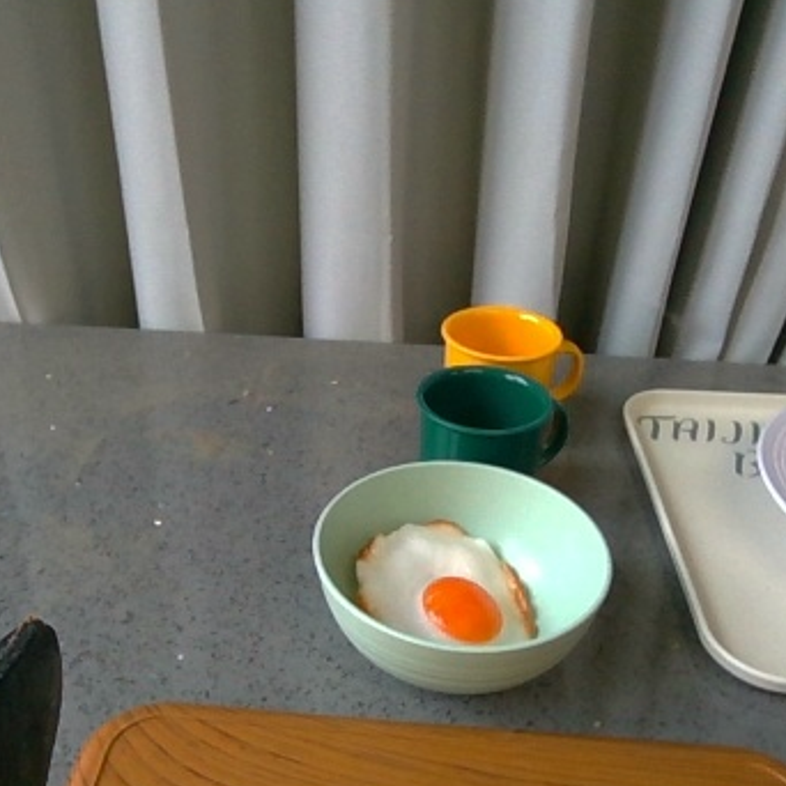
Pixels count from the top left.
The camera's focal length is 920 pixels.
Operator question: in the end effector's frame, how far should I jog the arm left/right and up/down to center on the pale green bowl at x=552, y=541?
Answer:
0.094 m right, 0.182 m down.
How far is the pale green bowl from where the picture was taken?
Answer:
0.437 m.
